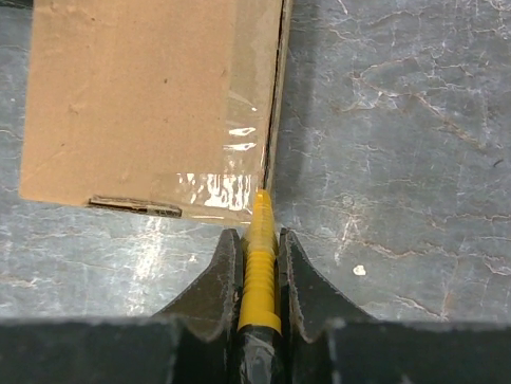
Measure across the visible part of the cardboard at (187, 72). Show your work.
Physical size ≈ 12.9 cm
Edges: (31, 55), (281, 83)
Apparent size = √((281 - 31)² + (83 - 55)²) = 252 px
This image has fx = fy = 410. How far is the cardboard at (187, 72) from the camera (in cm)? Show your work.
Distance from the camera = focal length · physical size / apparent size = 410 · 12.9 / 252 = 21.0 cm
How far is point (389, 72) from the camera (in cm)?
23.0
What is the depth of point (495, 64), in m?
0.226
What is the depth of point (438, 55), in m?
0.228
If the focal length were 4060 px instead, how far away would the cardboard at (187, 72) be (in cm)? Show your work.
Distance from the camera = focal length · physical size / apparent size = 4060 · 12.9 / 252 = 207.8 cm
